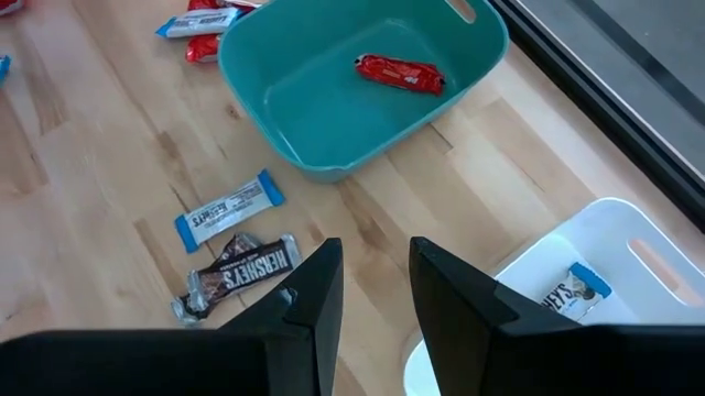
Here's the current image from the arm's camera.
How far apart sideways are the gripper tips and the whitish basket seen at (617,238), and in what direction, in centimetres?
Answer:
right: 17.7
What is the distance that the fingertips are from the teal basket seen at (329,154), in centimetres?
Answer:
22.6
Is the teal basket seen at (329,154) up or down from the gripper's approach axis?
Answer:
down
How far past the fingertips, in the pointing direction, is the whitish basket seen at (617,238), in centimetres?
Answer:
12.9
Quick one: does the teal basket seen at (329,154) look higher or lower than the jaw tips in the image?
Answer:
higher
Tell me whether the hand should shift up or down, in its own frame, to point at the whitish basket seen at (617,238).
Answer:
down
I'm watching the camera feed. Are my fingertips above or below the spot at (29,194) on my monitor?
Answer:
below
